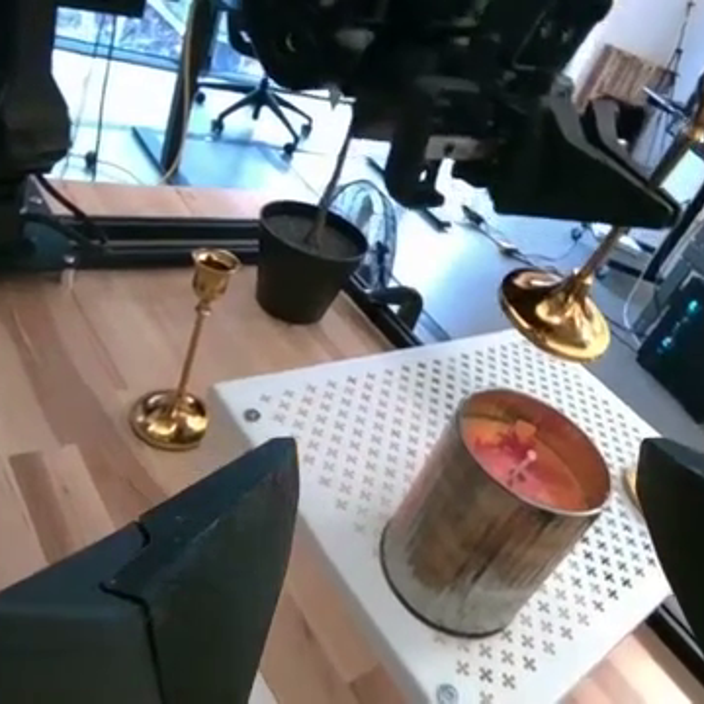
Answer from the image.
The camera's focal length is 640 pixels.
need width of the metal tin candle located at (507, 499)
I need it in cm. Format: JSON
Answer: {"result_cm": 6.8}
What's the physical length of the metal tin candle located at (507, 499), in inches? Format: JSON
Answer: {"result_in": 4.5}
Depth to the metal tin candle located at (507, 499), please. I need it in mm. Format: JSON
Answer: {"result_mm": 246}
